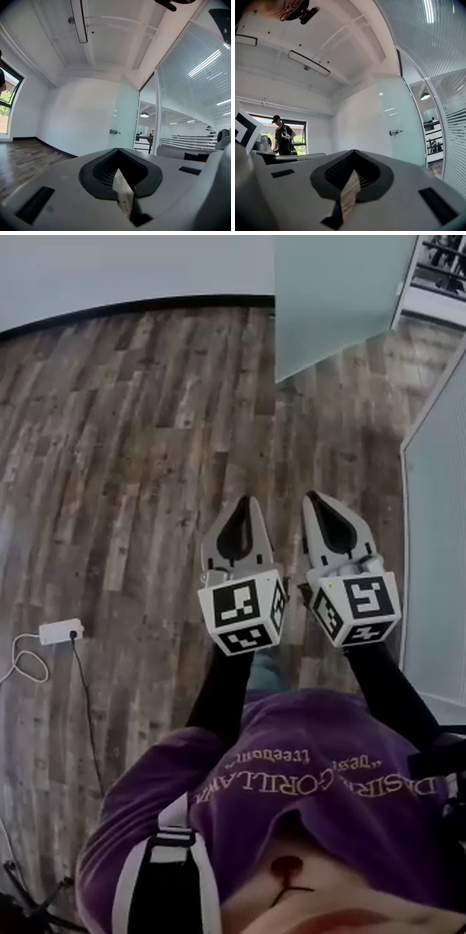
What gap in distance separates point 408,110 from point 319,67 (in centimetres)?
229.6

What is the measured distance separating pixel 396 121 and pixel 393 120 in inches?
2.61

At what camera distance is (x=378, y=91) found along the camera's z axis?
1870 millimetres

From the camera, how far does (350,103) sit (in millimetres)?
2482

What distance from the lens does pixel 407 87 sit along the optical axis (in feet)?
4.203

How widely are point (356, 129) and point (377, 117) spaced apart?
0.794m

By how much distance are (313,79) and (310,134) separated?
2.107m

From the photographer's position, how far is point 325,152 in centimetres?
252.6

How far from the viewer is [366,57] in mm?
1935

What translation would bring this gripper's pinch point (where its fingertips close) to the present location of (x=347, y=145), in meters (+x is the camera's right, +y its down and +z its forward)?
(-0.110, 0.984, 2.180)

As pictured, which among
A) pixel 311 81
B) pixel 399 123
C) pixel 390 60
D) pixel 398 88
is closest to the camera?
pixel 399 123

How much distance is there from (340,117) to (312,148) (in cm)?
159.3

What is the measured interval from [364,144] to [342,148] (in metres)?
0.939

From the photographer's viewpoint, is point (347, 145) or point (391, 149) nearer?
point (391, 149)

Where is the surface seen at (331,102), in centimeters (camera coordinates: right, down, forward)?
(-97.4, -65.1, 338.5)

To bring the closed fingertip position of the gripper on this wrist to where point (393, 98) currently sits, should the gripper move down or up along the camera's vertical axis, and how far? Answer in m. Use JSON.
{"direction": "up", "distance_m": 0.379}

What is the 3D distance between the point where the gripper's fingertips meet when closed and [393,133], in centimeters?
108.8

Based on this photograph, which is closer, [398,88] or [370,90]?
[398,88]

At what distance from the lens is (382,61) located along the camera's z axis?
204.4 cm

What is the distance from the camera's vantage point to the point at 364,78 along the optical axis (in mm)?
2393

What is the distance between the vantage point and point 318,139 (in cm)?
251.6

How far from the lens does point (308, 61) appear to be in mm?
1272

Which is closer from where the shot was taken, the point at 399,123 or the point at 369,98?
the point at 399,123

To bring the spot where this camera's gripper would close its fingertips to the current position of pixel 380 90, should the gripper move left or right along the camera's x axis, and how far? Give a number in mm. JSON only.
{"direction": "right", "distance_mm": 569}

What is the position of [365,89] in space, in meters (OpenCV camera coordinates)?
(0.497, -0.885, 2.160)

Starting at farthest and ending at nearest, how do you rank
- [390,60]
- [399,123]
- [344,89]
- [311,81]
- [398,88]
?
[344,89] > [311,81] > [390,60] > [398,88] > [399,123]

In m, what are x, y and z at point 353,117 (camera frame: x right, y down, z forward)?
(0.113, 0.069, 2.289)
